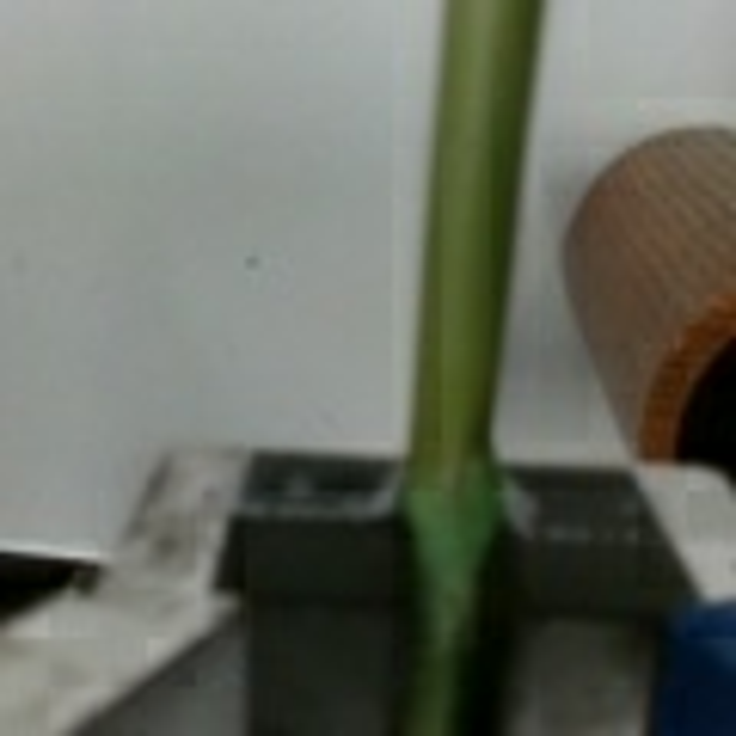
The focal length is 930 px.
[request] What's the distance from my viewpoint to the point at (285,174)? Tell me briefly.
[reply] The depth is 33.5 centimetres.
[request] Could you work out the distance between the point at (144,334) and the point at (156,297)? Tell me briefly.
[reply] The distance is about 1.7 centimetres.
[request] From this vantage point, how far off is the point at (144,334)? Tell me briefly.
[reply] Estimated at 36.5 centimetres.
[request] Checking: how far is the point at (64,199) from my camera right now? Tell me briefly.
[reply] About 34.5 centimetres.
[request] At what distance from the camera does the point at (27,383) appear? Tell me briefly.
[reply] That's 37.7 centimetres.
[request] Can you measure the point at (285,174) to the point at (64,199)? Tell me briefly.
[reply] My estimate is 8.3 centimetres.
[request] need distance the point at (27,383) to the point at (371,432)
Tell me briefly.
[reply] Approximately 13.9 centimetres.
